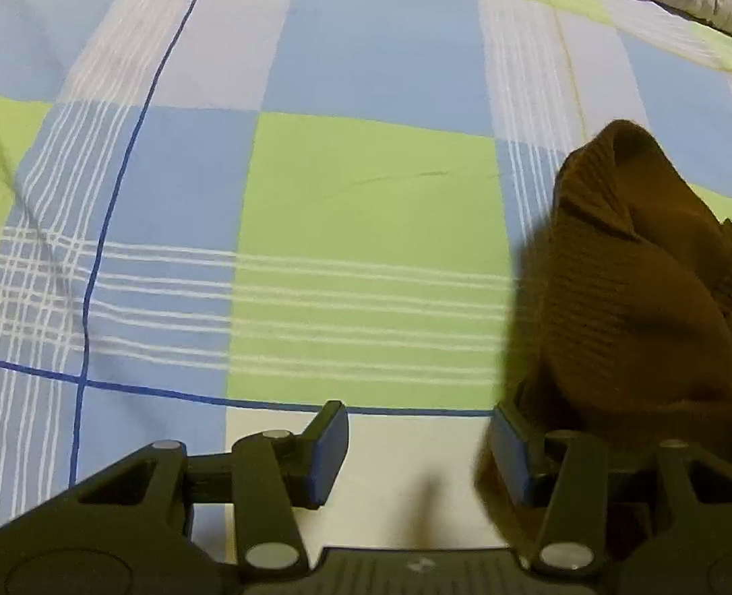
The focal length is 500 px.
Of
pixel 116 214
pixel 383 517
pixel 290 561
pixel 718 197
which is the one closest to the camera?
pixel 290 561

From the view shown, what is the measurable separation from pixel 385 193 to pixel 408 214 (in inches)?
0.71

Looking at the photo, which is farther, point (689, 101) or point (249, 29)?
point (689, 101)

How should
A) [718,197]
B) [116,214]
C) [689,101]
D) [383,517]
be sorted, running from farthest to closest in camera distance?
[689,101]
[718,197]
[116,214]
[383,517]

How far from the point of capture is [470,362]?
0.811 feet

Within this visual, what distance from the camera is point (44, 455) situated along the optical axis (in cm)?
19.3

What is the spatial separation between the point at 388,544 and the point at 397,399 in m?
0.068

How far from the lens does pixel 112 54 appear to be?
0.284 meters

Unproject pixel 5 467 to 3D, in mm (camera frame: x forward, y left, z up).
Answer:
(186, 174, -80)

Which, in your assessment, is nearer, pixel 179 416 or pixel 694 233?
pixel 179 416

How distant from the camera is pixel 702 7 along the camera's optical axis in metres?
0.409

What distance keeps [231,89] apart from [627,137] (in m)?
0.240

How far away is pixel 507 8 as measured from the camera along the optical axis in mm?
357

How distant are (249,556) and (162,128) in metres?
0.267

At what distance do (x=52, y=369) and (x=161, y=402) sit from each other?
0.198 feet

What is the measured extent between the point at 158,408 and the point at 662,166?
323 millimetres

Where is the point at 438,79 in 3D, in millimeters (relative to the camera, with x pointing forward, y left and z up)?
(314, -46, 146)

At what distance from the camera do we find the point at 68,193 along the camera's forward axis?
0.244m

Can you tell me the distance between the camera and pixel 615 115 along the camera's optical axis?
33.6 cm

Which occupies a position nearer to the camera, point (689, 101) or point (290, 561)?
point (290, 561)

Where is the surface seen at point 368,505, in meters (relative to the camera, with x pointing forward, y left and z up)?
(0.210, 0.000, -0.091)

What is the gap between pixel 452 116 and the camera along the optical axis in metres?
0.304

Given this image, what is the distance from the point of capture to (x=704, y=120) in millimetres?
361
